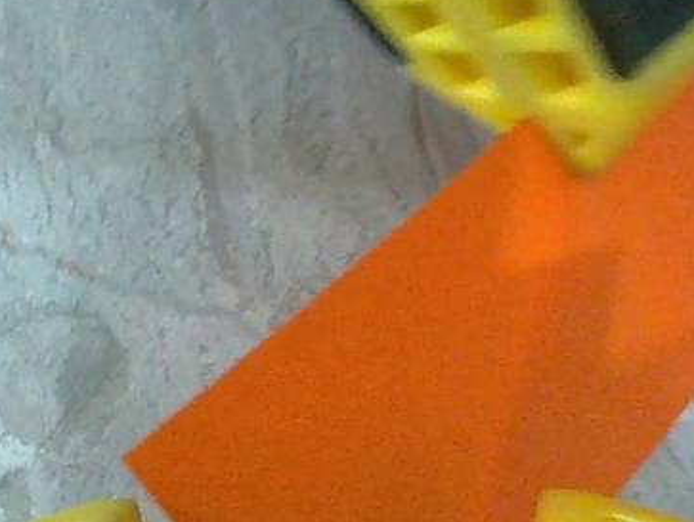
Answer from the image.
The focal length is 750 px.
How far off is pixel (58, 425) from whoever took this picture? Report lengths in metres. 0.152 metres
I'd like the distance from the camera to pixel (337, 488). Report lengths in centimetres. 10.6 centimetres
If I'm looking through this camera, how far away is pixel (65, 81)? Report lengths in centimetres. 18.1 centimetres
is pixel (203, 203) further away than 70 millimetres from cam yes
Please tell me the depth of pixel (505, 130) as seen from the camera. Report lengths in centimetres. 12.3 centimetres
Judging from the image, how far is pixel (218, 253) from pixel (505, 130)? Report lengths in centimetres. 7.7 centimetres
